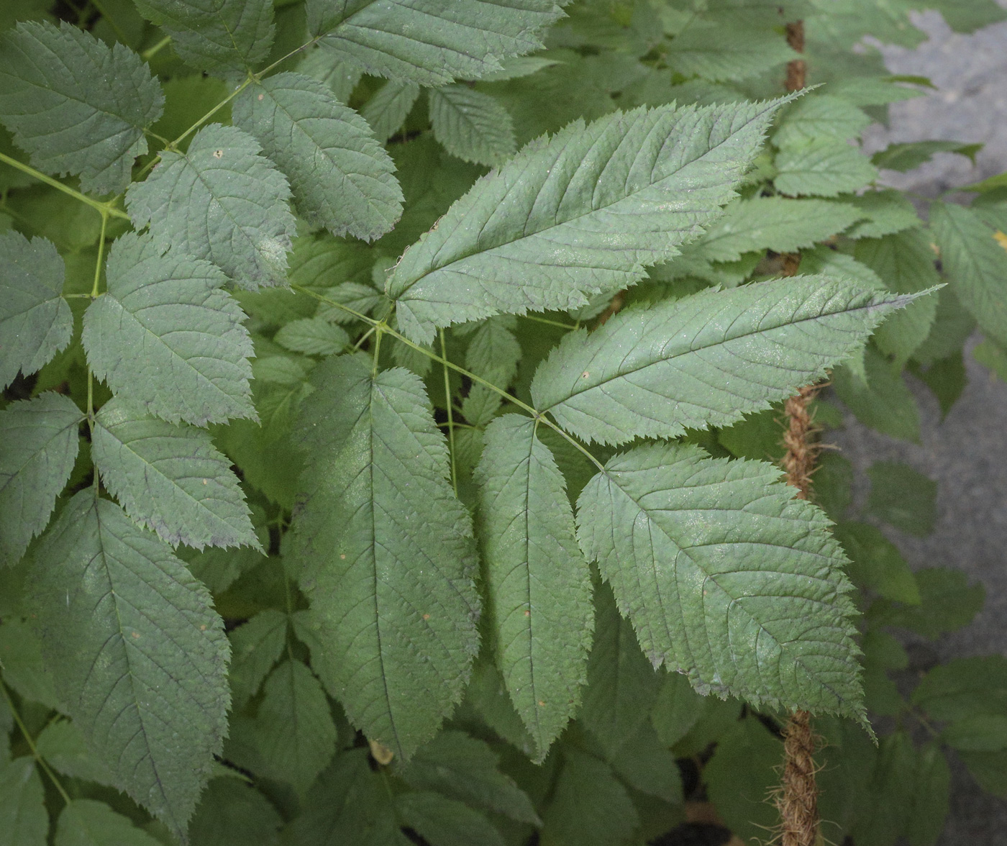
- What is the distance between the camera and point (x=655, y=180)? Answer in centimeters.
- Depth: 23.9 cm.
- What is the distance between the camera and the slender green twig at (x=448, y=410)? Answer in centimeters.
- Depth: 28.3 cm.
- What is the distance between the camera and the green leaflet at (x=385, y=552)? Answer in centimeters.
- Depth: 24.5 cm.
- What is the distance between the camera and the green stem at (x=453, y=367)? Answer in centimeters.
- Depth: 27.1 cm.
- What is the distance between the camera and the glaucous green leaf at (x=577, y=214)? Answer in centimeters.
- Depth: 24.4 cm.
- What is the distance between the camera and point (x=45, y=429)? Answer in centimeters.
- Depth: 25.7 cm.
